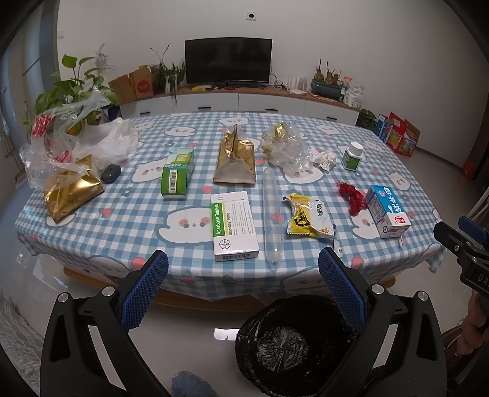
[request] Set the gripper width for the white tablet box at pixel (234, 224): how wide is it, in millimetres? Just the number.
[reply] 60
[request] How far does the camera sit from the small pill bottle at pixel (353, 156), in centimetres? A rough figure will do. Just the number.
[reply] 40
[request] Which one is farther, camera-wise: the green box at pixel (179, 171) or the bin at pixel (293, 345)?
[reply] bin
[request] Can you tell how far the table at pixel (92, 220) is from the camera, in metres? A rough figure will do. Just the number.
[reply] 0.29
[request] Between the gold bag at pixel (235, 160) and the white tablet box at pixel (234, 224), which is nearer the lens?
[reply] white tablet box
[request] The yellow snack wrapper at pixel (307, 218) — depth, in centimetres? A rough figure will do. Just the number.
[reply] 31
